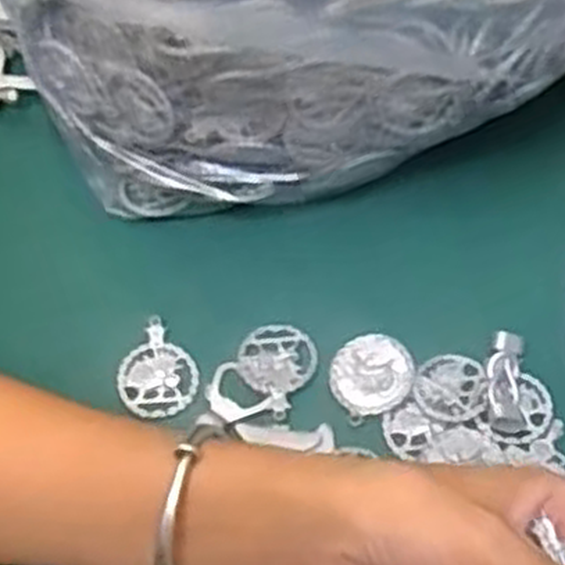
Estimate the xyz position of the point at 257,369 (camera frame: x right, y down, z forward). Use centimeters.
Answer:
(-1.1, 3.9, 43.3)

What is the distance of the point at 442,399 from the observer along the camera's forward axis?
41.8cm

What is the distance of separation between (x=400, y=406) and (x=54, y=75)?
206mm

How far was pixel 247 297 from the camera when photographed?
477 millimetres

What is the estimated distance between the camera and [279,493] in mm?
315

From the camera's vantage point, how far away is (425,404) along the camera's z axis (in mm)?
418

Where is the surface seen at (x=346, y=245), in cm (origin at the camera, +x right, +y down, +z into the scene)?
(3.1, -1.7, 47.0)

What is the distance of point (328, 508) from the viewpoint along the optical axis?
307 millimetres

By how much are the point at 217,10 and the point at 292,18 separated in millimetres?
29

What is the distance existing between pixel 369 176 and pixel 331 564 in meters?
0.204

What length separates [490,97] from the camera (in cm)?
40.8

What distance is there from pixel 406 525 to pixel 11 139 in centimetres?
30.7

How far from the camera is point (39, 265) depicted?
19.11 inches

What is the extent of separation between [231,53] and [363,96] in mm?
54

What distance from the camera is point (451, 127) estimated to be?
0.424 m

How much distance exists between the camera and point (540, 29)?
0.393m

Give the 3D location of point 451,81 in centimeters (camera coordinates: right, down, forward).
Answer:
(6.9, -8.0, 39.8)

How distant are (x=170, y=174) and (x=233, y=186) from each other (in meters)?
0.030
